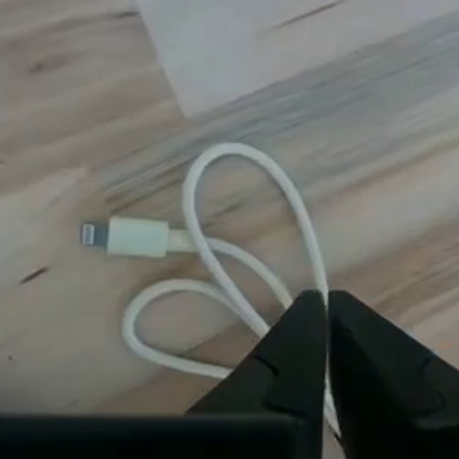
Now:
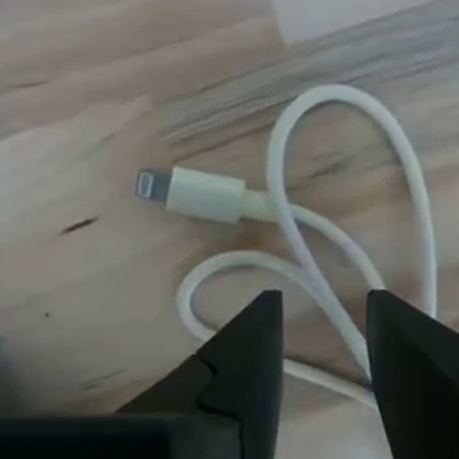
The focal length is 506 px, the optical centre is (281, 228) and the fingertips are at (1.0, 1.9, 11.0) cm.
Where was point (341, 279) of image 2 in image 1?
[255, 294]
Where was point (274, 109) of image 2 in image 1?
[184, 165]
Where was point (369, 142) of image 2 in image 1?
[259, 183]
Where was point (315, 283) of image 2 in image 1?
[235, 300]
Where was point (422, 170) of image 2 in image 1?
[302, 200]
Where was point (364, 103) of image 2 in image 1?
[252, 154]
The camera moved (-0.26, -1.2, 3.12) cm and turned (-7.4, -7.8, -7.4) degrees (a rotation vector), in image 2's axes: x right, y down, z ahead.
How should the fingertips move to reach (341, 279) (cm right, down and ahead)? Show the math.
In image 1: (255, 294)
Lens distortion: small
With the camera's turn undone = (255, 294) rotated by (7.4, 7.8, 7.4) degrees = (320, 229)
Disparity in y = 229 − 279 = -50 px
Pixels from centre = 229 − 228 = 1 px
Depth = (focal length × move down − pixels from centre × move ahead) ÷ disparity = (506 × (-1.2) − 1 × 3.12) ÷ (-50) = (-607.2 − 3.12) ÷ (-50) = -610.32 ÷ (-50) = 12.2 cm
Right of the camera = (x − centre x) × depth ÷ focal length = (341 − 281) × 12.2 ÷ 506 = 1.4 cm
Down from the camera = (y − centre y) × depth ÷ focal length = (279 − 228) × 12.2 ÷ 506 = 1.2 cm
From the fingertips = (right, down, depth) − fingertips = (1.4, 1.2, 12.2) − (1.0, 1.9, 11.0) = (0.4, -0.7, 1.2) cm
Would the fingertips close on that exact spot? maybe
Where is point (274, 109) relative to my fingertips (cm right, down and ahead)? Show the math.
In image 1: (184, 165)
Lens distortion: small
With the camera's turn undone = (184, 165) rotated by (7.4, 7.8, 7.4) degrees = (266, 91)
Disparity in y = 91 − 109 = -18 px
Pixels from centre = 91 − 228 = -137 px
Depth = (focal length × move down − pixels from centre × move ahead) ÷ disparity = (506 × (-1.2) − (-137) × 3.12) ÷ (-18) = (-607.2 − (-427.44)) ÷ (-18) = -179.76 ÷ (-18) = 10.0 cm
Right of the camera = (x − centre x) × depth ÷ focal length = (274 − 281) × 10.0 ÷ 506 = -0.1 cm
Down from the camera = (y − centre y) × depth ÷ focal length = (109 − 228) × 10.0 ÷ 506 = -2.4 cm
From the fingertips = (right, down, depth) − fingertips = (-0.1, -2.4, 10.0) − (1.0, 1.9, 11.0) = (-1.1, -4.3, -1.0) cm
Would the fingertips close on that exact spot? no
